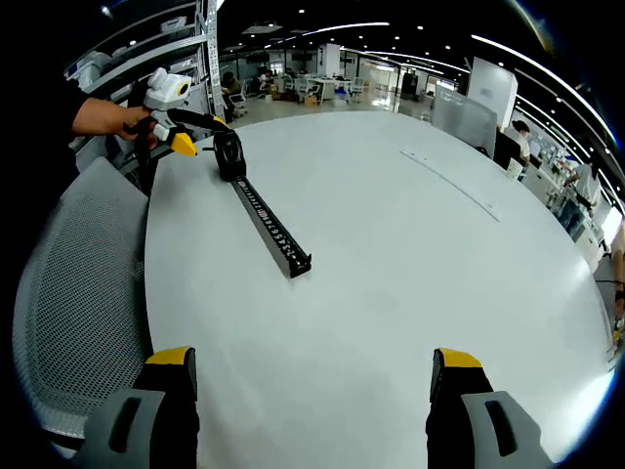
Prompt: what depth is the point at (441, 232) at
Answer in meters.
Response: approx. 0.256 meters

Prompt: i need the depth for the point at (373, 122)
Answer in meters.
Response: approx. 0.572 meters

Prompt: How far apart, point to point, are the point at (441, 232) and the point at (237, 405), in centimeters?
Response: approx. 31.8 centimeters

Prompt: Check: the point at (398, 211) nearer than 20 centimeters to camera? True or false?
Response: false

